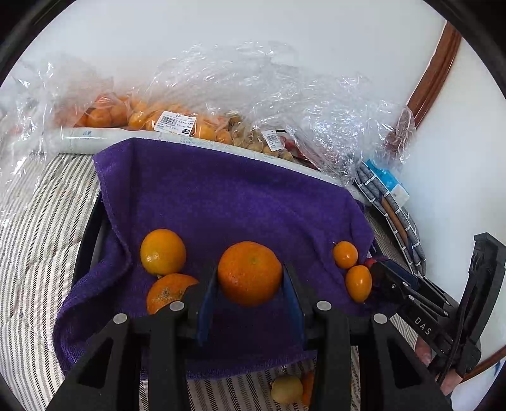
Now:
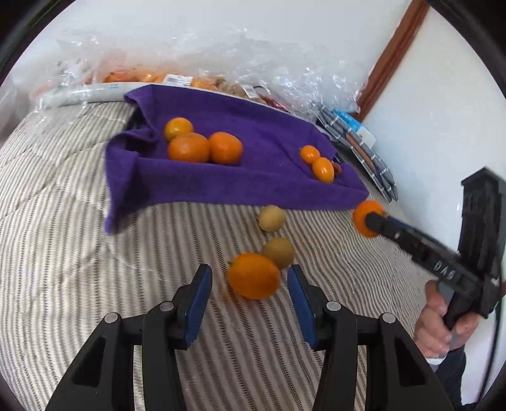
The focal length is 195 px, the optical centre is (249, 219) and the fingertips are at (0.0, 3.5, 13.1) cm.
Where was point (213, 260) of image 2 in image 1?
out of view
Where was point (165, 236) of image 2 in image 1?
out of view
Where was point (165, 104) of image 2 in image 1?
[149, 174]
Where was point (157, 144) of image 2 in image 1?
[132, 273]
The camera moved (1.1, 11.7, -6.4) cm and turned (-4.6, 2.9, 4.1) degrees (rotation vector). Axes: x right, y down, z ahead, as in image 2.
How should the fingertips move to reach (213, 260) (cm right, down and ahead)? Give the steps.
In image 1: out of view, so can't triangulate
Depth by eye ≈ 14.3 cm
Right of the camera ≈ -2.8 cm
Down from the camera ≈ 3.1 cm
From the fingertips = (right, down, depth) − fingertips = (-2.8, 3.1, 14.3) − (0.0, 3.5, 13.1) = (-2.8, -0.4, 1.2) cm
Between the fingers? maybe
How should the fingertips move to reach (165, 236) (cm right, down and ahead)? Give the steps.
In image 1: out of view, so can't triangulate
Depth by eye ≈ 13.9 cm
Right of the camera ≈ -6.4 cm
Down from the camera ≈ 1.4 cm
From the fingertips = (right, down, depth) − fingertips = (-6.4, 1.4, 13.9) − (0.0, 3.5, 13.1) = (-6.4, -2.1, 0.8) cm
Between the fingers? no
